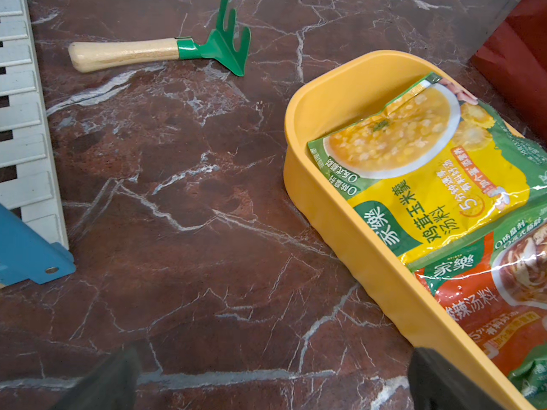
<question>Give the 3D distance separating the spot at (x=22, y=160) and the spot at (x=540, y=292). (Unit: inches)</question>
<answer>Around 14.1 in, point to point.</answer>
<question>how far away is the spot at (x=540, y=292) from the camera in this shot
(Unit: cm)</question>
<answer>The spot at (x=540, y=292) sits about 19.3 cm away.</answer>
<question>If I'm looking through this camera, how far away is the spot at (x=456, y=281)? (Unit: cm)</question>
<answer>21.4 cm or so.</answer>
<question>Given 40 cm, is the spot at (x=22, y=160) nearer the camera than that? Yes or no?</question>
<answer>Yes</answer>
